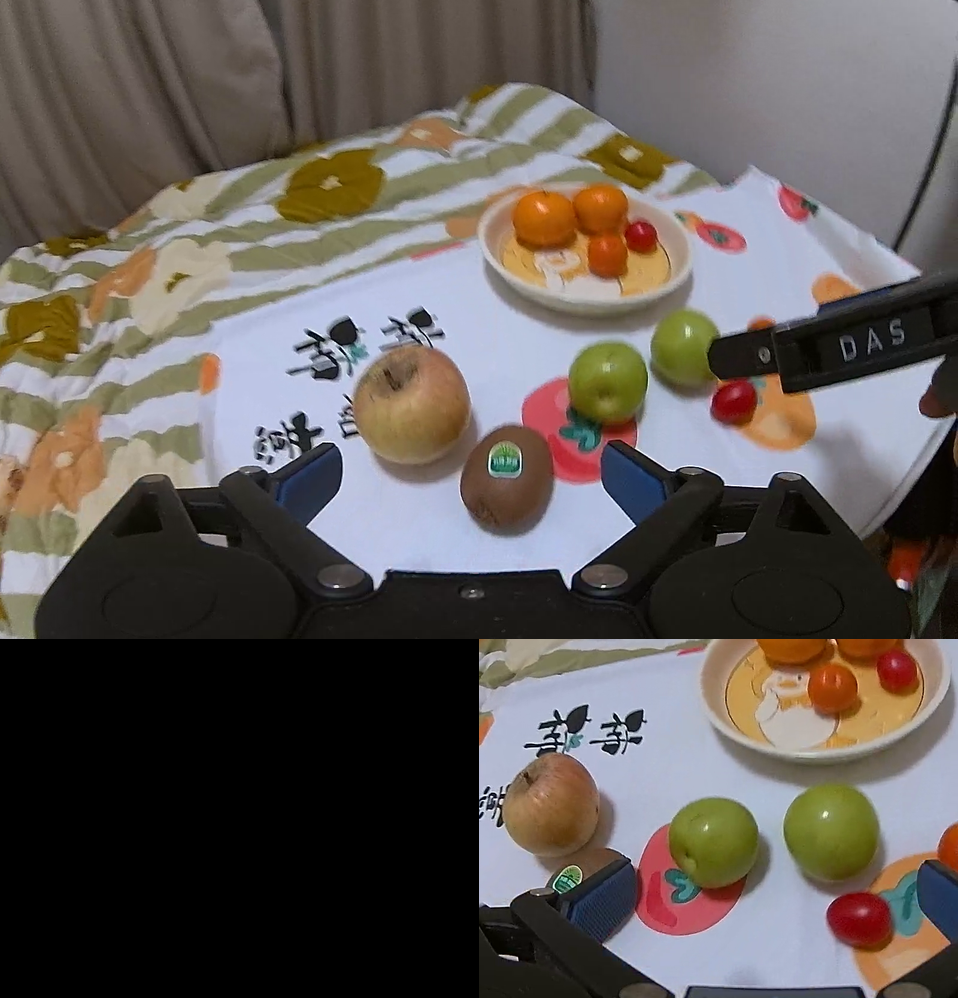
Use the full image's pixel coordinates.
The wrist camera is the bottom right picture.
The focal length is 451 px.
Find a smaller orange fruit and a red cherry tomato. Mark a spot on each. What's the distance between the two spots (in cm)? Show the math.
Smaller orange fruit: at (831, 687), depth ≈ 31.9 cm
Red cherry tomato: at (897, 669), depth ≈ 32.8 cm
Gap in the image plane ≈ 5.5 cm
Depth gap = 32.8 − 31.9 = 0.9 cm
Distance = √(gap in the image plane² + depth gap²) = √(5.5² + 0.9²) = 5.6 cm
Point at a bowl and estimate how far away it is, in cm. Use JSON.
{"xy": [939, 672], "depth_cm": 31.7}
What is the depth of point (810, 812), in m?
0.240
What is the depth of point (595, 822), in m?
0.295
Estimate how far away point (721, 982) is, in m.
0.228
